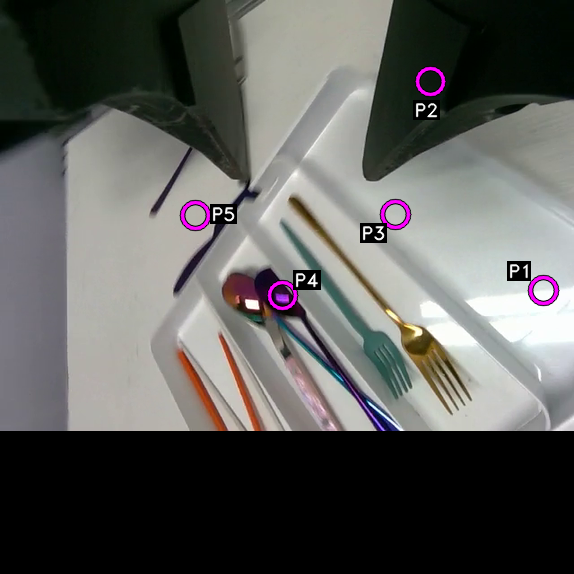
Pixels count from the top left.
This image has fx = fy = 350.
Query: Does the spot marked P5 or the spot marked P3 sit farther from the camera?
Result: The spot marked P5.
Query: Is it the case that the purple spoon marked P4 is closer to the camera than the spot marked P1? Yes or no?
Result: No.
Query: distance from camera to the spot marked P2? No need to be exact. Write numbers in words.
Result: Eighty-one millimetres.
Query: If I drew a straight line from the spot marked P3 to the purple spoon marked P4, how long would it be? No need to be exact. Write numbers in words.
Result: One hundred twenty millimetres.
